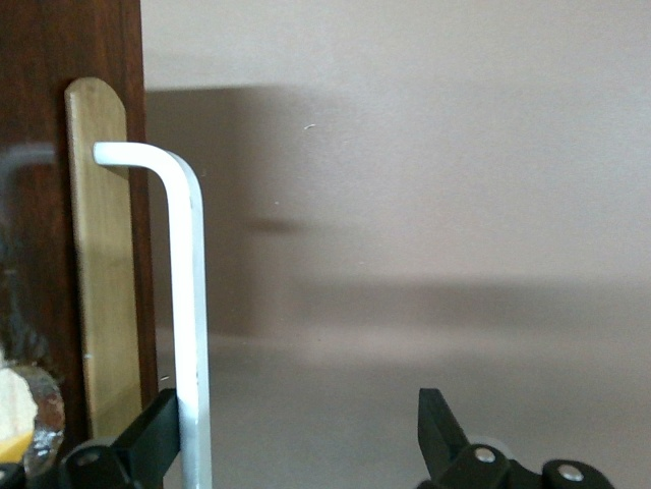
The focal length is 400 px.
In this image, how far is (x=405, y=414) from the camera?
28.1cm

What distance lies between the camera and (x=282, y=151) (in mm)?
267

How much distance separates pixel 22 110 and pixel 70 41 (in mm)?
32

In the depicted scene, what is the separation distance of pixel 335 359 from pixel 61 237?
0.638 feet

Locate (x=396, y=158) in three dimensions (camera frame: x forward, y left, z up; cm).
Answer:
(25.9, -4.4, 5.9)

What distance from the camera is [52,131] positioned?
0.129 m

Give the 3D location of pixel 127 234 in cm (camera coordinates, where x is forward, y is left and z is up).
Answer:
(15.6, 8.0, 0.6)

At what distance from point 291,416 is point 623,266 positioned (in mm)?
247

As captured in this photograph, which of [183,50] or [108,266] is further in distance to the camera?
[183,50]

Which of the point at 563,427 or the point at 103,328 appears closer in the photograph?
the point at 103,328

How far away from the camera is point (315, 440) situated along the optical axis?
0.291m

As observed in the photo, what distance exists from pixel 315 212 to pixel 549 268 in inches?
6.25

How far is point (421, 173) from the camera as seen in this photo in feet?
0.849

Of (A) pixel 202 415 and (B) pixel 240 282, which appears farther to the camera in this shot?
(B) pixel 240 282

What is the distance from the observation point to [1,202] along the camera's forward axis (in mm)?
116

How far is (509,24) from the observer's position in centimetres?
24.2

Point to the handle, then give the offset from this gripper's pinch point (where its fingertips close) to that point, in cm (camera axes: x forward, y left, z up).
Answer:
[188, 306], offset (-3.2, 3.7, 4.3)

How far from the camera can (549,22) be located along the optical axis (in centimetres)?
23.9
